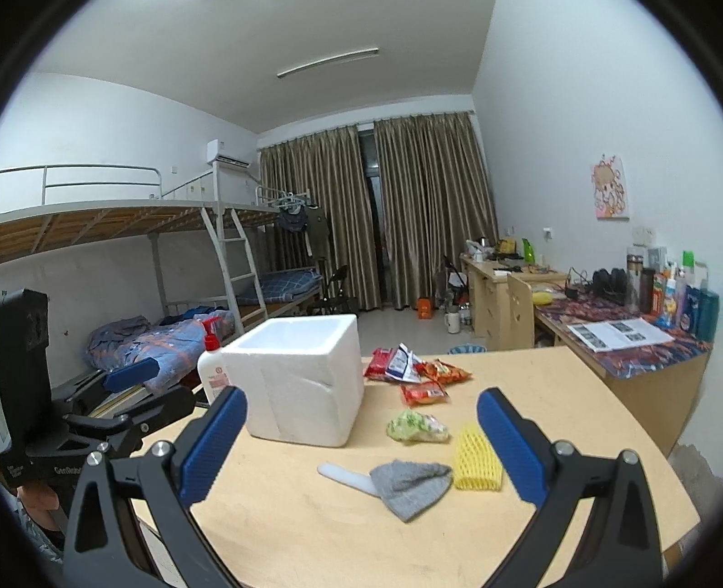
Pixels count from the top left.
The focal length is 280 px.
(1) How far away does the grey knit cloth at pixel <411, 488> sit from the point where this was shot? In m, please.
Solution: 0.25m
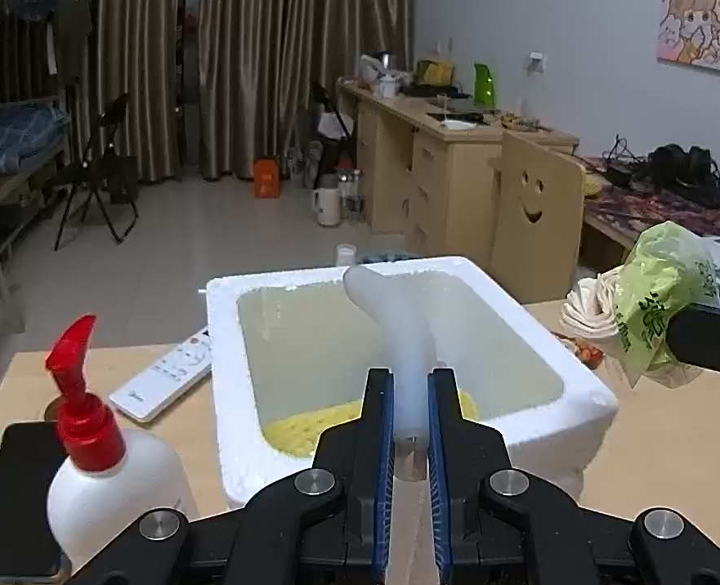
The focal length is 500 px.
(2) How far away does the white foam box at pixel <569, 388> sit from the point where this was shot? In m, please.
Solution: 0.22m
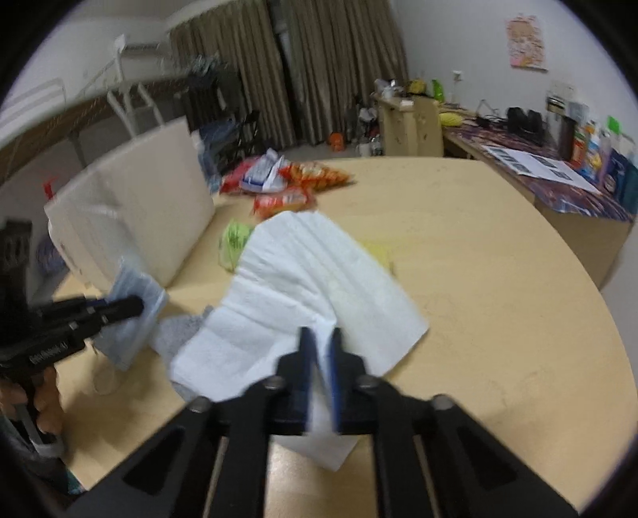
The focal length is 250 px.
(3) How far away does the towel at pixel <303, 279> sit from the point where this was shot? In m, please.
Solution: 0.12m
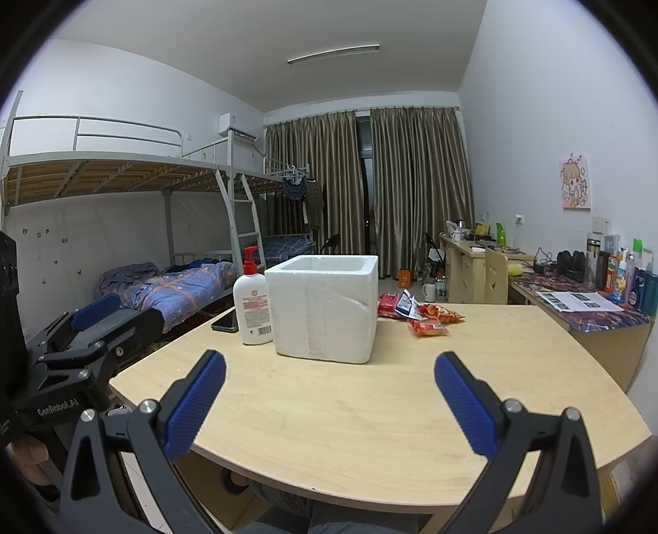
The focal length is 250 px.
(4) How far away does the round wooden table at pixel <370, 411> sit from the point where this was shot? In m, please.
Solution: 0.29m
